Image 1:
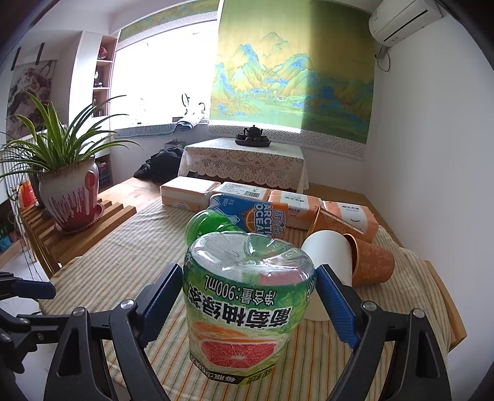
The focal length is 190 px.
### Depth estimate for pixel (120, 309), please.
6.2 cm

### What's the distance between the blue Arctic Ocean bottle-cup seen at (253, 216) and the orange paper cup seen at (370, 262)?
17.9 cm

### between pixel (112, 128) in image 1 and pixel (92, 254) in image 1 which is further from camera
Pixel (112, 128) in image 1

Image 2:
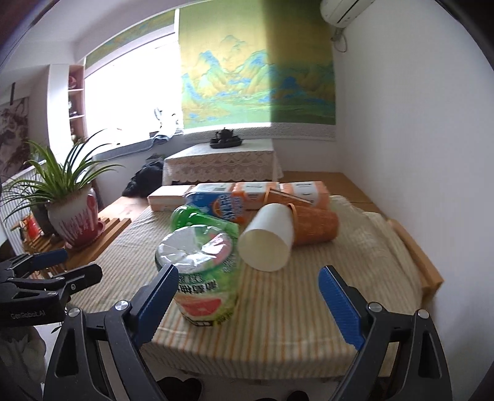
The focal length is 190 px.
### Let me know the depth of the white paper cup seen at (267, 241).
24.8 cm

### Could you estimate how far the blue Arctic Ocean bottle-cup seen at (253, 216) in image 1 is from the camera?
28.4 cm

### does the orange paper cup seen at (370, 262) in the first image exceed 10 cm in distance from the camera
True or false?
True

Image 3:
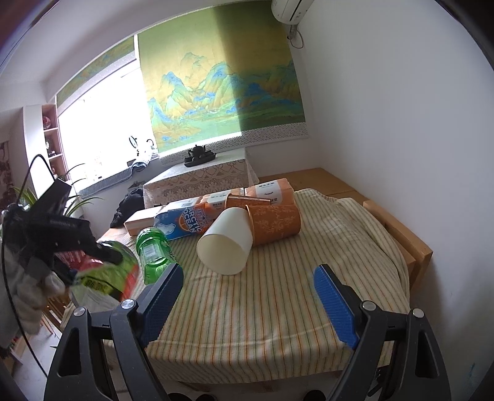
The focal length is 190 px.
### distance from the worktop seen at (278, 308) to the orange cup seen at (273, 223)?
13.5 cm

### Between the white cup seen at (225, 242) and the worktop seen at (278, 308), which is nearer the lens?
The worktop

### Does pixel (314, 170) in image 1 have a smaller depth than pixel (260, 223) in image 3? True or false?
False

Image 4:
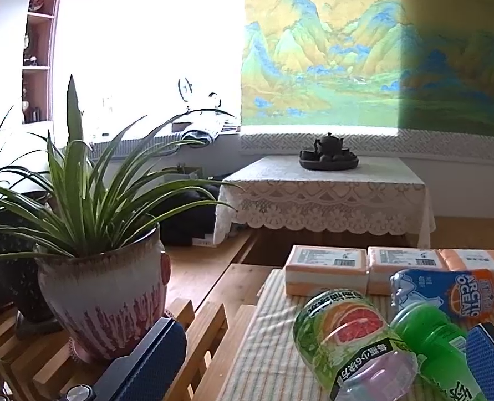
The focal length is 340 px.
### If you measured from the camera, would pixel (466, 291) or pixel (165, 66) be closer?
Pixel (466, 291)

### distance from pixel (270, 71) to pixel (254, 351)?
162.0 cm

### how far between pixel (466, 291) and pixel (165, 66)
269.7 cm

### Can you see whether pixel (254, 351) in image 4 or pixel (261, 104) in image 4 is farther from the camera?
Pixel (261, 104) in image 4

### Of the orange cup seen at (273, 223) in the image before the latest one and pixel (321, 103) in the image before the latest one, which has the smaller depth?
The orange cup seen at (273, 223) in the image before the latest one

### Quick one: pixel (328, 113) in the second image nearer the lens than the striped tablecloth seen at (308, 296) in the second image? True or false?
False

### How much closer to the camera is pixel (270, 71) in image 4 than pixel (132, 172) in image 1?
29.9 cm

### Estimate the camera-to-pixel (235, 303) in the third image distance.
22.3 cm

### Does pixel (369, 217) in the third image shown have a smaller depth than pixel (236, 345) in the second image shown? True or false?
False

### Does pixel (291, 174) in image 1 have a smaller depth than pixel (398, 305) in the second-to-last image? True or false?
False

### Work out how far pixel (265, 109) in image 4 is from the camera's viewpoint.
178.3 cm

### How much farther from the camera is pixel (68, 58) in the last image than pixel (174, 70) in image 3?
137.7 cm

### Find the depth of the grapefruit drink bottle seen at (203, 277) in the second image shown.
15.4 cm

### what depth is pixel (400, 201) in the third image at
70.5 cm

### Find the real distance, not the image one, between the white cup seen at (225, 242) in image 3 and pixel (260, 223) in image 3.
7.0 cm

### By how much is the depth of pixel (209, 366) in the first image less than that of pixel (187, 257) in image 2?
7.7 cm

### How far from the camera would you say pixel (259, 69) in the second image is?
132.9 cm

